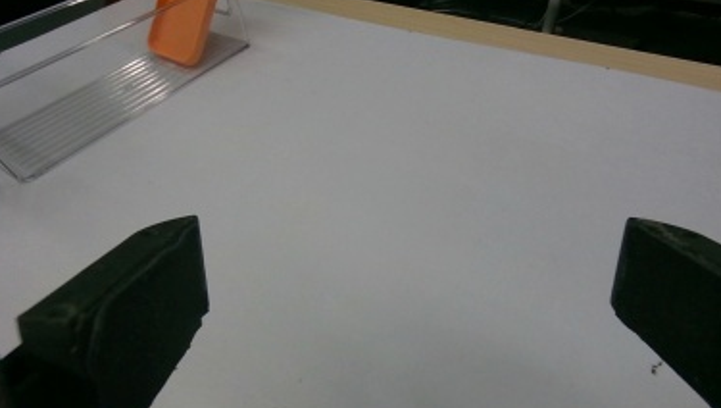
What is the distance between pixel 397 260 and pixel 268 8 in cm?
41.0

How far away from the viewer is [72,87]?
42.2 cm

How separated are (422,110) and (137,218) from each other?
0.777ft

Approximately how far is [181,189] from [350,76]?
190 millimetres

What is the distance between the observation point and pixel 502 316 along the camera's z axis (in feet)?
0.745

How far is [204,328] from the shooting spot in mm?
236

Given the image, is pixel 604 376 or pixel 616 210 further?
pixel 616 210

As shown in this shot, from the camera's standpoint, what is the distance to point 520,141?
323 millimetres

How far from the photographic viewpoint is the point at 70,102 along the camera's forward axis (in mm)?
402

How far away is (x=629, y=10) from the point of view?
177.2 centimetres

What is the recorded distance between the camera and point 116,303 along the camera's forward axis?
0.200 feet

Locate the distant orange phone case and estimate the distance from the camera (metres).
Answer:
(187, 18), 0.412 metres

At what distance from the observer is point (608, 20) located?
68.18 inches

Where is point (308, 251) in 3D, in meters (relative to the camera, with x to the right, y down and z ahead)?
(-0.033, 0.030, 0.267)

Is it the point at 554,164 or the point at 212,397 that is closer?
the point at 212,397

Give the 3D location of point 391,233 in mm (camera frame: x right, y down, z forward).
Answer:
(20, 19, 272)

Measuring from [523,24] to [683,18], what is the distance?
26.38 inches

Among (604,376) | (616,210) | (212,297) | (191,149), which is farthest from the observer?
(191,149)
